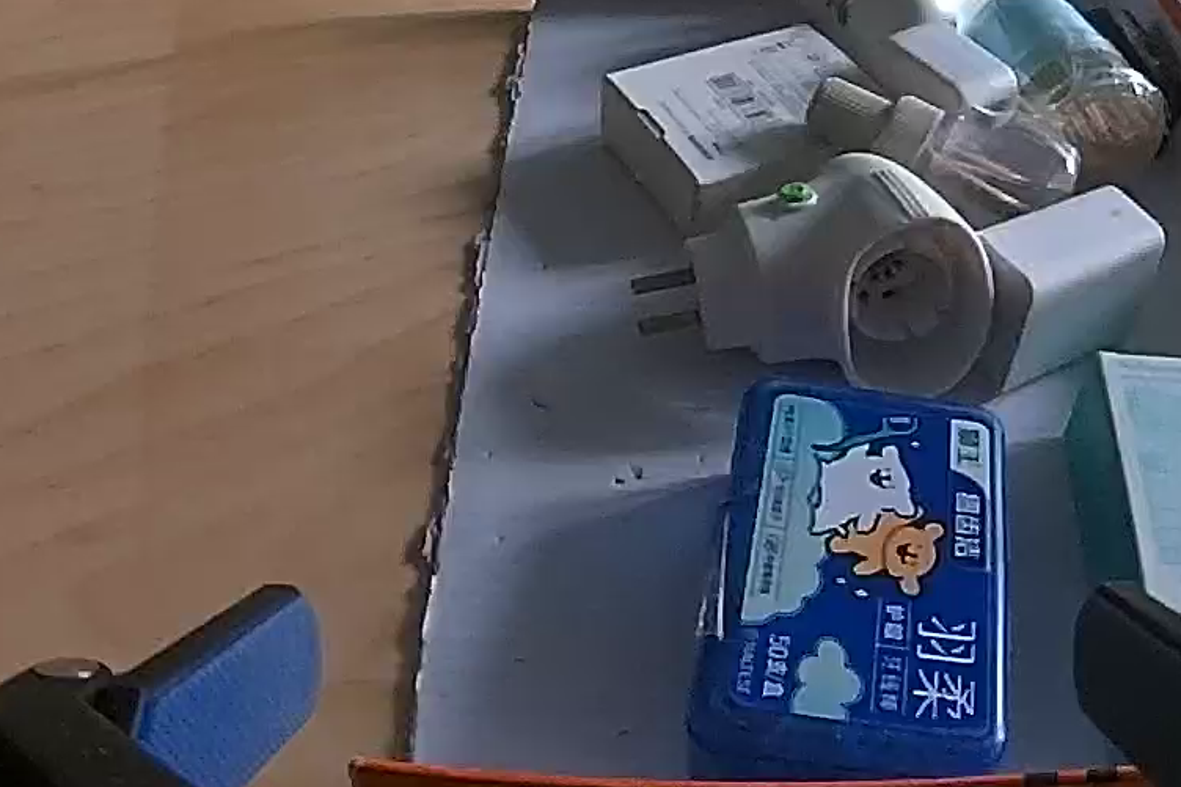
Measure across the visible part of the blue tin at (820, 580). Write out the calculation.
True size ~ 5.5 cm
Edges: (714, 579), (1006, 584)
Size in the image = sqrt((1006 - 714)**2 + (584 - 579)**2) = 292 px
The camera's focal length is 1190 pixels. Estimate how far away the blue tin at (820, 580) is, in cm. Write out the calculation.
Depth = focal length * true size / size in the image = 1190 * 5.5 / 292 = 22.4 cm
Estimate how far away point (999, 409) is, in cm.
28.7
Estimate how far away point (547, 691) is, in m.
0.23
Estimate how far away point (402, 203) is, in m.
0.33
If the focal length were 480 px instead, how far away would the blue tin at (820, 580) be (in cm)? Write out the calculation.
Depth = focal length * true size / size in the image = 480 * 5.5 / 292 = 9.0 cm
